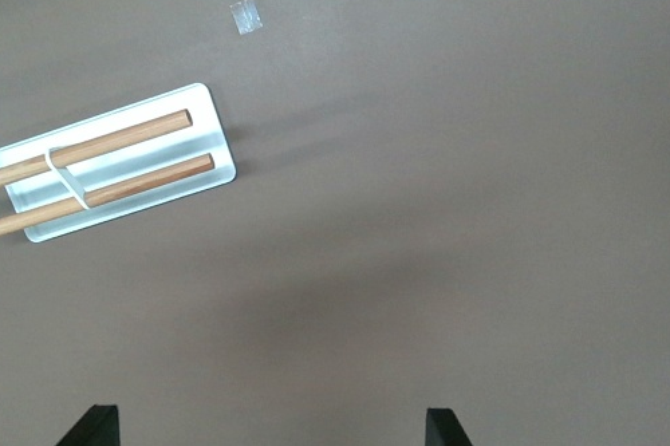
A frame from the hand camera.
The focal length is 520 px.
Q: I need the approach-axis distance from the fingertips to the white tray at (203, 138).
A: 39cm
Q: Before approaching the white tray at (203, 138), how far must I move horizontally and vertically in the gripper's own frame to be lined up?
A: left by 10cm, up by 11cm
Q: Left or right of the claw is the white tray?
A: left
